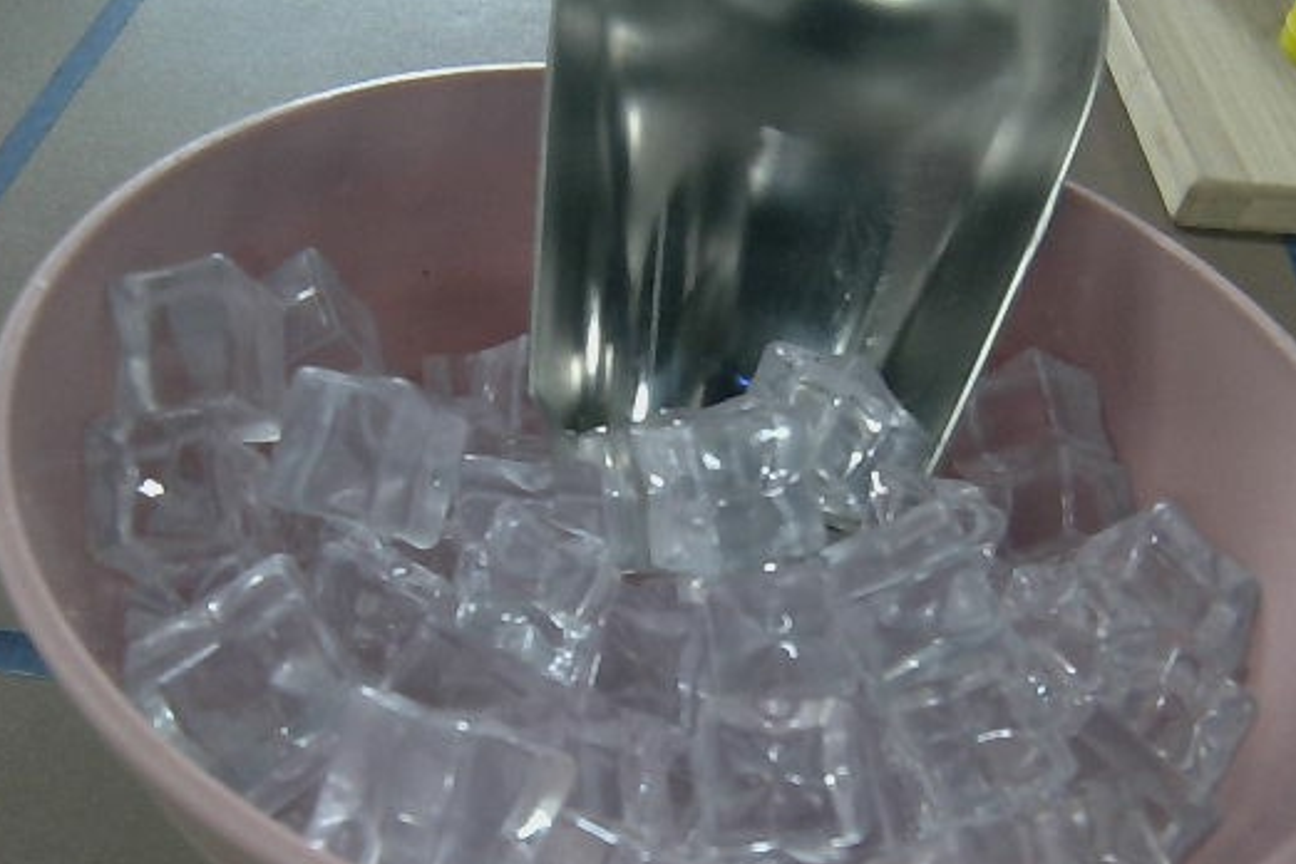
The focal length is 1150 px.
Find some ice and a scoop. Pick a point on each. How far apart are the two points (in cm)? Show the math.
Ice: pixel (368, 453), depth ≈ 20.3 cm
Scoop: pixel (810, 132), depth ≈ 22.1 cm
Gap in the image plane ≈ 10.1 cm
Depth gap = 22.1 − 20.3 = 1.8 cm
Distance = √(gap in the image plane² + depth gap²) = √(10.1² + 1.8²) = 10.3 cm
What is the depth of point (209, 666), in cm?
16.5
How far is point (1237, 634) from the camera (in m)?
0.190
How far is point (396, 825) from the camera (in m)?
0.157
